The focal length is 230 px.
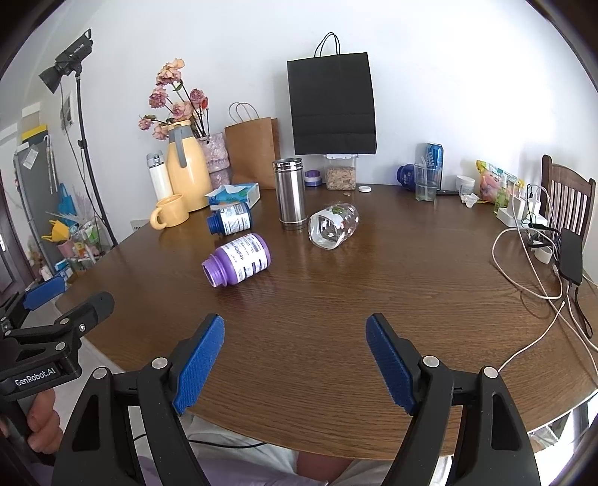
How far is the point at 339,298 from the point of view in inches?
12.32

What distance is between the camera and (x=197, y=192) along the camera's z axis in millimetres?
679

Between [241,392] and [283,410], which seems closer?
[283,410]

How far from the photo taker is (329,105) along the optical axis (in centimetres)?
56.1

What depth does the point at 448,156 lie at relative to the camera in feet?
2.035

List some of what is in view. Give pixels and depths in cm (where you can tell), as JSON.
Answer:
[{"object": "drinking glass", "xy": [426, 182]}, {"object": "steel tumbler", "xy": [290, 193], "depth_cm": 46.6}, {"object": "blue bottle", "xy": [229, 218], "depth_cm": 48.0}, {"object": "clear glass cup", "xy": [333, 225]}, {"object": "purple bottle", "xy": [237, 259], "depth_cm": 33.3}]

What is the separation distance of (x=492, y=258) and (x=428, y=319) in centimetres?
24.0

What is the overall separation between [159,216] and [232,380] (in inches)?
22.29

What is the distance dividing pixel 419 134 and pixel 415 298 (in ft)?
2.026

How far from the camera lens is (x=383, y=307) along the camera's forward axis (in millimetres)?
287

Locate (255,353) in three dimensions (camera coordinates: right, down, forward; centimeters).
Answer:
(-4.8, 11.7, 24.7)

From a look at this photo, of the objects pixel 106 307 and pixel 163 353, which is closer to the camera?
pixel 106 307

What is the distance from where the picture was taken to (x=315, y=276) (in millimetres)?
359

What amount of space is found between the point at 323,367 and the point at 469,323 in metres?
0.203

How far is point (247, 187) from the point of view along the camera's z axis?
647 mm

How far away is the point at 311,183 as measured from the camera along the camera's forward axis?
77.5cm

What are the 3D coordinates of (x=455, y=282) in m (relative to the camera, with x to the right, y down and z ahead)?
(0.251, 0.046, 0.300)

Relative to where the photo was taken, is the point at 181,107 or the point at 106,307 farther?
the point at 181,107
